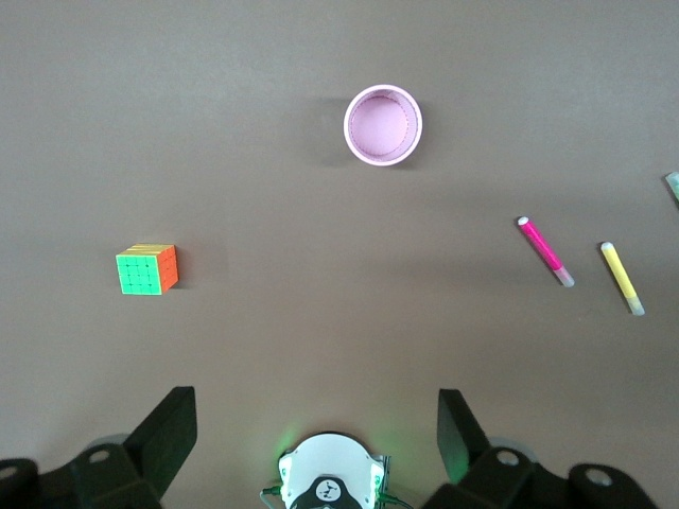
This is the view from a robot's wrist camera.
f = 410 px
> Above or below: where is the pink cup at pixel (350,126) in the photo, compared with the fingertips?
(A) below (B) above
(B)
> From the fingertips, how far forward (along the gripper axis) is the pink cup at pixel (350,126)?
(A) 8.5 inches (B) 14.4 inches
(B)
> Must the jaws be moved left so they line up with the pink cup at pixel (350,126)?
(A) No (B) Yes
(A)
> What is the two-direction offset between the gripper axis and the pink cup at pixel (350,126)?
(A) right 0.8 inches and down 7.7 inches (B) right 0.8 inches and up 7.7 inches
(B)
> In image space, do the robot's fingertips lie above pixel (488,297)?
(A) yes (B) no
(B)
